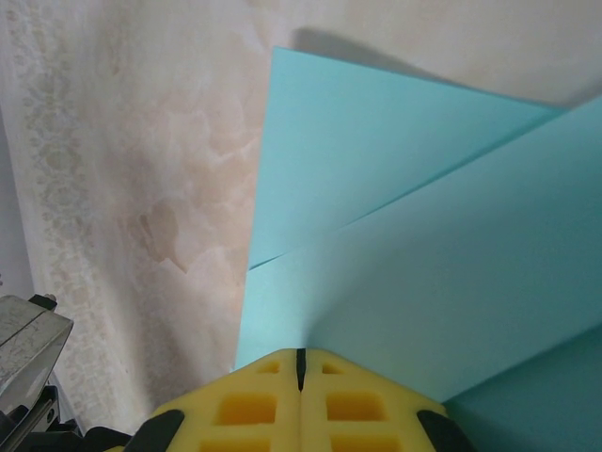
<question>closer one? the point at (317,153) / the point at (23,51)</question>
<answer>The point at (317,153) is closer to the camera.</answer>
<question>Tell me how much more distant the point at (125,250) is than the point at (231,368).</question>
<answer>By about 6.8 cm.</answer>
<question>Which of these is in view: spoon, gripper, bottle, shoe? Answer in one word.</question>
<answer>Gripper</answer>
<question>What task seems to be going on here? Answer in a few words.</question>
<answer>Handling or folding paper</answer>
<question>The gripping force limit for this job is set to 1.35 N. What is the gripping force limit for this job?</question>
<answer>The gripping force limit is 1.35 N.</answer>
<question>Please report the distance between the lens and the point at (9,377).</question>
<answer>It's about 10.1 cm away.</answer>
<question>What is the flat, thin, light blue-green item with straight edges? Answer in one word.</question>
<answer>Paper</answer>
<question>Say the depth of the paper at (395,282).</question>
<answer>Maybe 7.3 cm.</answer>
